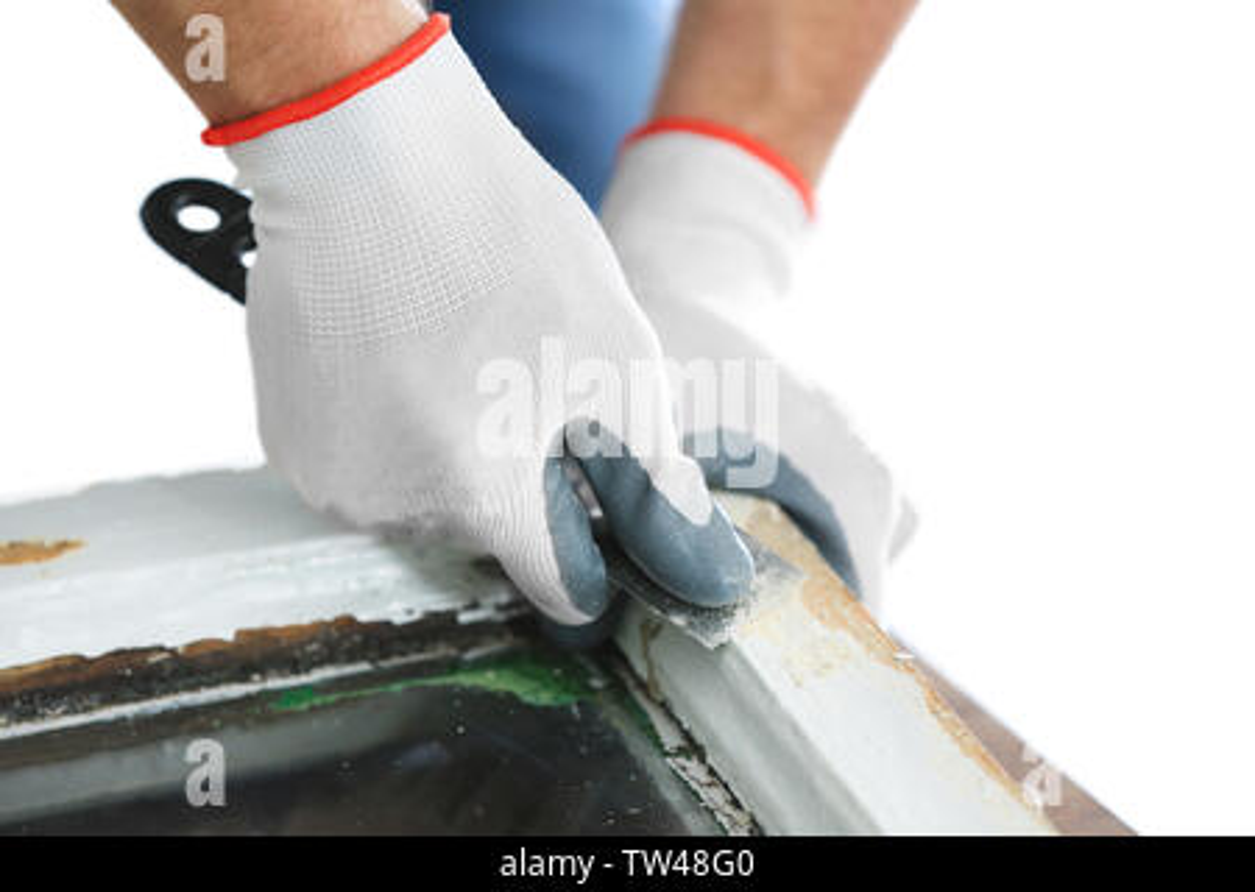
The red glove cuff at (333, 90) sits 48.1 cm from the camera.
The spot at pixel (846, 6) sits 68.1 cm from the camera.
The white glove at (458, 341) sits 49.4 cm from the camera.
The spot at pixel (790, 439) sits 55.7 cm from the camera.
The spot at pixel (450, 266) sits 49.4 cm from the camera.
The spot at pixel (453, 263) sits 49.4 cm from the camera.
